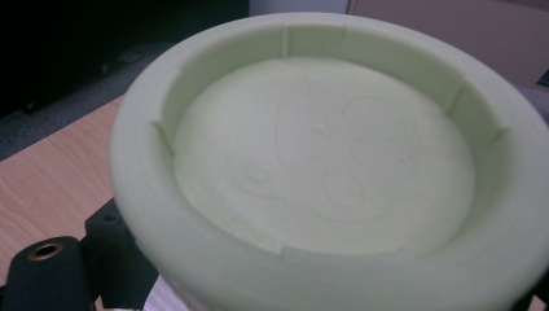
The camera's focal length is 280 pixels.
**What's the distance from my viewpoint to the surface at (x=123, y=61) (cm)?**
Looks like 167.6 centimetres.

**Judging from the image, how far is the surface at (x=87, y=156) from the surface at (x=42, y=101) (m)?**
Looks like 1.270 metres.

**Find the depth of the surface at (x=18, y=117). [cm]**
133.6 centimetres, roughly.

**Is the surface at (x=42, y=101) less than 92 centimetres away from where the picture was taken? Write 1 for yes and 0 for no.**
0

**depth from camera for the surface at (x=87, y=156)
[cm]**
About 41.8 centimetres from the camera.

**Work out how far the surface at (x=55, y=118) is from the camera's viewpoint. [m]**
Somewhere near 1.351 metres.

